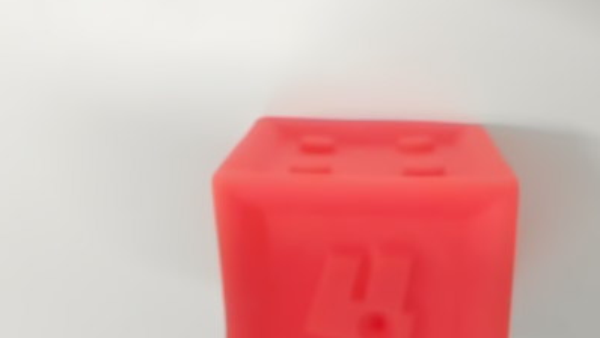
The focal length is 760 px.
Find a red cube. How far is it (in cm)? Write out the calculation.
Location: (365, 233)
Endpoints: (224, 278), (511, 282)
Apparent size = sqrt((511 - 224)^2 + (282 - 278)^2) = 287 px
True size: about 5.4 cm
Distance from the camera = focal length * true size / apparent size = 760 * 5.4 / 287 = 14.3 cm
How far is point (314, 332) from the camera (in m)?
0.15
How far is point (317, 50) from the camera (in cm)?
17.6
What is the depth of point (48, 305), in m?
0.20
